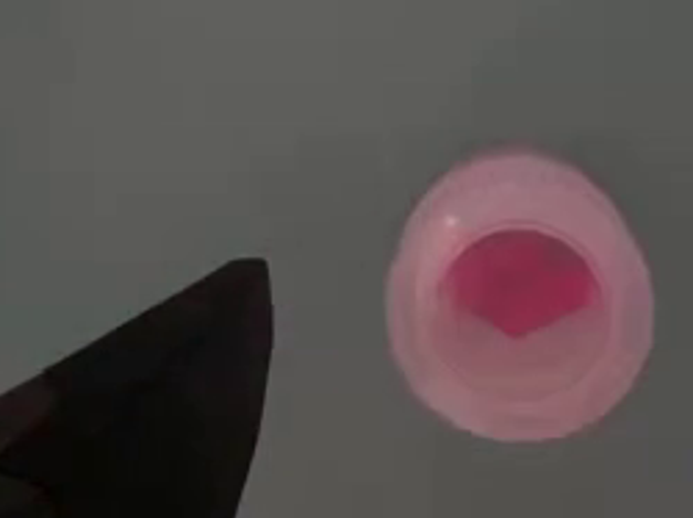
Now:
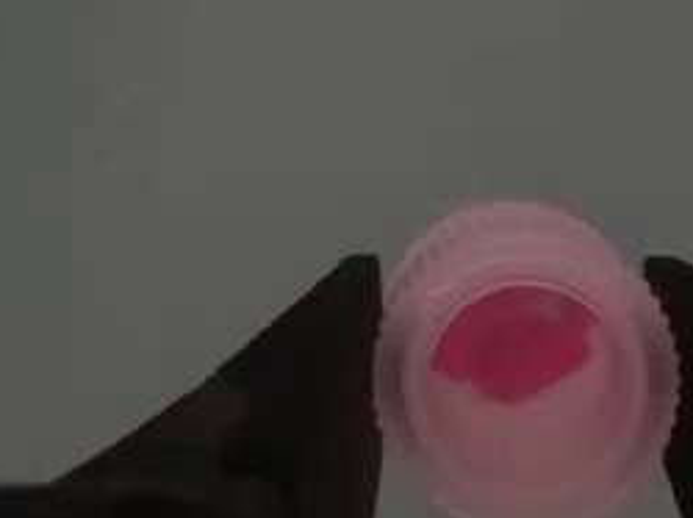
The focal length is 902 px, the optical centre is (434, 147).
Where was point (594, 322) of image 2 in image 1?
moved
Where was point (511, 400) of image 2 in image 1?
moved
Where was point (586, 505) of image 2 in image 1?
moved
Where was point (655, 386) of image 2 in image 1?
on the gripper
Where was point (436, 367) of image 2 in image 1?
moved
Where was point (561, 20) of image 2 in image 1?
out of view
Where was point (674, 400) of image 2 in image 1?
on the gripper
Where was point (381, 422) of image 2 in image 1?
on the gripper
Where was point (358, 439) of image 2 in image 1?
on the gripper
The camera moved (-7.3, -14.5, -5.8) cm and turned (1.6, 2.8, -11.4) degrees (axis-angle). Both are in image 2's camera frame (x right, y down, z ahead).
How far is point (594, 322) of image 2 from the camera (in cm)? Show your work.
Same point in image 1: it moved, so can't triangulate
Estimated depth ≈ 9.5 cm
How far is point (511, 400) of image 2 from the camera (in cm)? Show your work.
Same point in image 1: it moved, so can't triangulate
Estimated depth ≈ 9.6 cm
